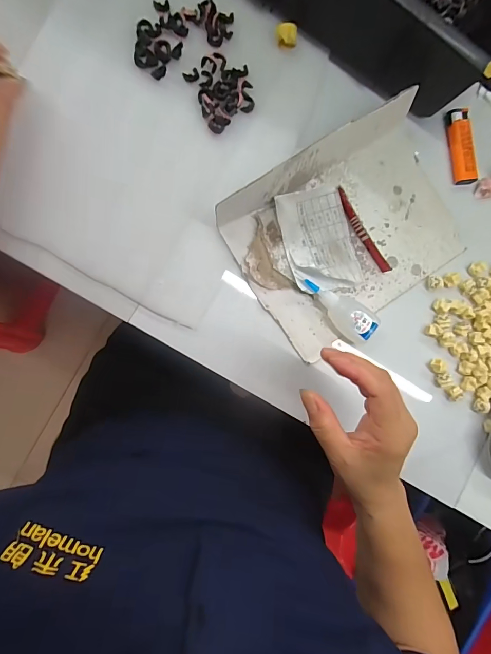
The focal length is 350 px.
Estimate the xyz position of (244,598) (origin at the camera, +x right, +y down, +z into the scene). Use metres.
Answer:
(-0.001, 0.170, 0.220)

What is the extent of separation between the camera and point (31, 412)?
0.69m

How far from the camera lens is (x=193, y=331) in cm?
34.4

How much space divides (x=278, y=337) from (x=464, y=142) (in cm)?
30.2

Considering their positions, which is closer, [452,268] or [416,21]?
[416,21]

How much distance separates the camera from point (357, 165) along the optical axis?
0.38 m

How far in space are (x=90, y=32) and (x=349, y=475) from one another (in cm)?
46.6

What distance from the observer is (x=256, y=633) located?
204 millimetres

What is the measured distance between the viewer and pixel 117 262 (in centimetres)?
33.5

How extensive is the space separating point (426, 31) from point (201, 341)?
0.33 m

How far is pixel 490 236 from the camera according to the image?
1.327ft

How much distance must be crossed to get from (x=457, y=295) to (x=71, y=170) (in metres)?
0.42

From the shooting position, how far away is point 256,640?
0.20 metres

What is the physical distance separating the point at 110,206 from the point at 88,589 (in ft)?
0.98

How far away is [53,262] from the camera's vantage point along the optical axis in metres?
0.32

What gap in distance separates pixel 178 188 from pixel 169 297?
0.355 feet

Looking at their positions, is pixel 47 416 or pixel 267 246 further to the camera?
pixel 47 416

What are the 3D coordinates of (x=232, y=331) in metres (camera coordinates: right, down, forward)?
(-0.013, 0.004, 0.353)

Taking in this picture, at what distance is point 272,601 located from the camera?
0.739 feet

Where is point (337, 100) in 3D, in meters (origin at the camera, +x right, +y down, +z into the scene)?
(0.098, -0.242, 0.376)

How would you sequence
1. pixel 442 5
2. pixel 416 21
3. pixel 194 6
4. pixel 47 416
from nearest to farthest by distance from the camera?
1. pixel 416 21
2. pixel 194 6
3. pixel 442 5
4. pixel 47 416

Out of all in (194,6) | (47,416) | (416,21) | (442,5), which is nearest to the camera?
(416,21)

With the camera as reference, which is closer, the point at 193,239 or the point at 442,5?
the point at 193,239
